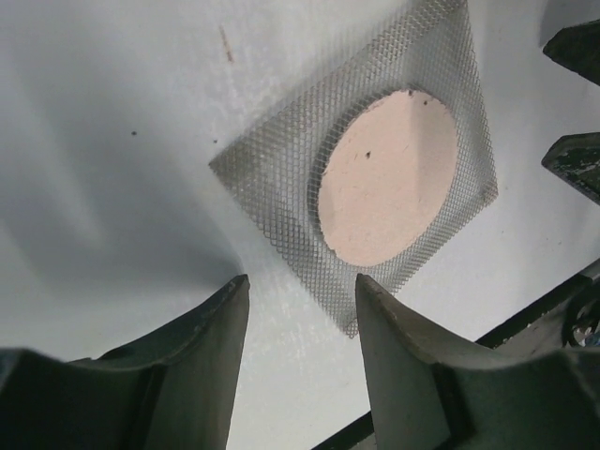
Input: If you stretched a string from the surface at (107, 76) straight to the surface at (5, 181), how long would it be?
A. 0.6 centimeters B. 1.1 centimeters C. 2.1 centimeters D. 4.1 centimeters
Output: D
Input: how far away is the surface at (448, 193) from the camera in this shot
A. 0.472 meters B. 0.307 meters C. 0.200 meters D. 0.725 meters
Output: C
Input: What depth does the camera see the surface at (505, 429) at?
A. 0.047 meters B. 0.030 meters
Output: A
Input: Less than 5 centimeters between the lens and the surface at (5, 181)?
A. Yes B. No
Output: B
